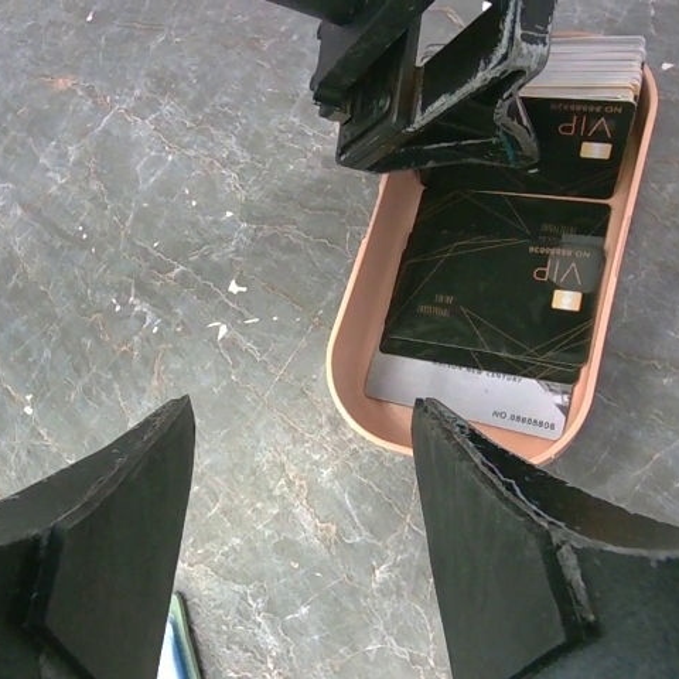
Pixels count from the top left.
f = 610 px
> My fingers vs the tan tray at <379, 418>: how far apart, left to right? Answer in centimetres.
Right by 3.3 centimetres
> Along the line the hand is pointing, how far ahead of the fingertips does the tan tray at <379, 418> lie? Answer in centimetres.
6.3 centimetres
